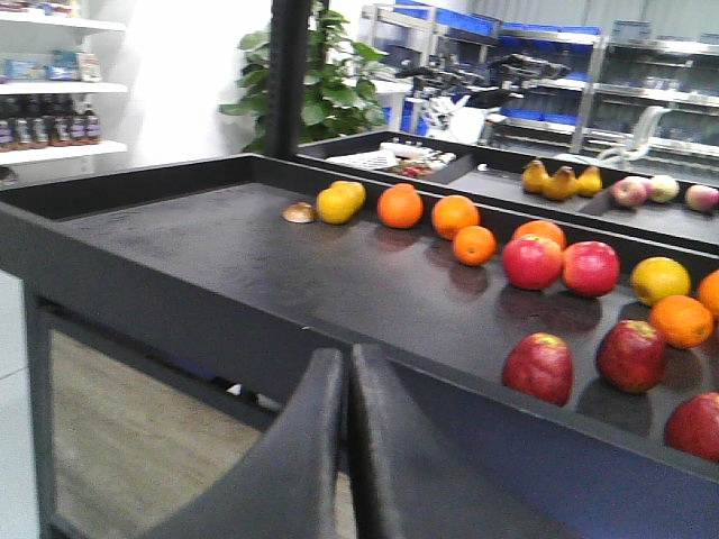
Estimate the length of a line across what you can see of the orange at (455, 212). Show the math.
Actual size ≈ 9.1 cm
Edges: (434, 225), (473, 203)
Size in pixels = √((473 - 434)² + (225 - 203)²) = 45 px
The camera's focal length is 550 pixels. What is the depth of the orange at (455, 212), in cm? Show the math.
Distance from the camera = focal length × actual size / size in pixels = 550 × 9.1 / 45 = 111.2 cm
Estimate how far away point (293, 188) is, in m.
1.40
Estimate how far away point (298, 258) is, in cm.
96.1
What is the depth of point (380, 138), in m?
2.06
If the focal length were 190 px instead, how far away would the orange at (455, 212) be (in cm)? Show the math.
Distance from the camera = focal length × actual size / size in pixels = 190 × 9.1 / 45 = 38.4 cm
